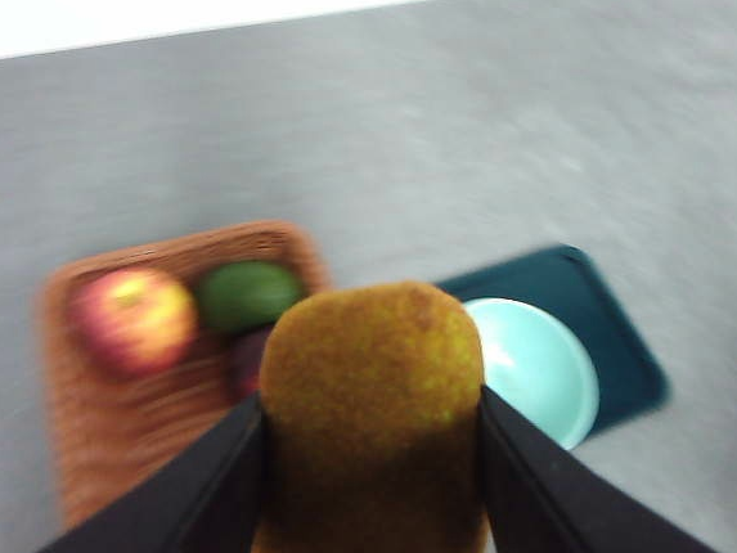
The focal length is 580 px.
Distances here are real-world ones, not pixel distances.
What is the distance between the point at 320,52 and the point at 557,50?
0.284 meters

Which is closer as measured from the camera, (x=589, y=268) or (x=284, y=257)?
(x=284, y=257)

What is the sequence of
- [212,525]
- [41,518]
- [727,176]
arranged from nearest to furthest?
[212,525] → [41,518] → [727,176]

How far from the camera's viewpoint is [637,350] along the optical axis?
510 millimetres

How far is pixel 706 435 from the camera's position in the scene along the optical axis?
48.6cm

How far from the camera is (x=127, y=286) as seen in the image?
40.0 centimetres

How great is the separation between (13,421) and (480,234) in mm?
409

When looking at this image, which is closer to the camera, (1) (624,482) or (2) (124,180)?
(1) (624,482)

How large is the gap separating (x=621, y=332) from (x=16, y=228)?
529mm

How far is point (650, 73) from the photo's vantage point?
2.280 feet

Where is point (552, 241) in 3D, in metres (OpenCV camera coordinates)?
(0.177, -0.034, 0.560)

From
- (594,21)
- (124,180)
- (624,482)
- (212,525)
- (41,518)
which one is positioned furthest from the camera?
(594,21)

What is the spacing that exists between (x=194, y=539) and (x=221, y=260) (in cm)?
37.6

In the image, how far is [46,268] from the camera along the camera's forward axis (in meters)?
0.483

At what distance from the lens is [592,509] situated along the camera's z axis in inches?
3.03

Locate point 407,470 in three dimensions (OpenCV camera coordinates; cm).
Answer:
(0.7, 3.4, 10.2)

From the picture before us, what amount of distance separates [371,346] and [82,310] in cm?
34.7

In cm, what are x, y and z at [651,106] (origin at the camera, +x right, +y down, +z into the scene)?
(32.5, -19.6, 66.9)

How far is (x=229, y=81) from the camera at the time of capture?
605mm

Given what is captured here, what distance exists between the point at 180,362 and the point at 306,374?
368 millimetres

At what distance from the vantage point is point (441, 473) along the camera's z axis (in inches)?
4.06

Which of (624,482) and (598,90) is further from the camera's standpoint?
(598,90)

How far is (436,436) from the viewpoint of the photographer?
4.03 inches
